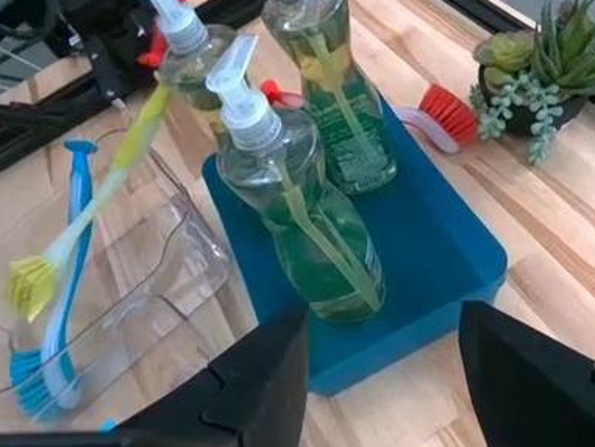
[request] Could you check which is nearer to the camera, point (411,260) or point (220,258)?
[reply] Pretty sure it's point (411,260).
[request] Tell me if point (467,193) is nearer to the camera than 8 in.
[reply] Nope
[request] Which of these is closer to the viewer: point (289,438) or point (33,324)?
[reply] Point (289,438) is nearer the lens.
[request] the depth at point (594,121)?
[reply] 17.7 in or so.
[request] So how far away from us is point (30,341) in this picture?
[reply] The camera is 21.2 in from point (30,341).
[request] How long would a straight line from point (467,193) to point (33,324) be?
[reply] Roughly 18.2 in.
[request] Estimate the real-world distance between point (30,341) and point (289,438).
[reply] About 21.1 in.
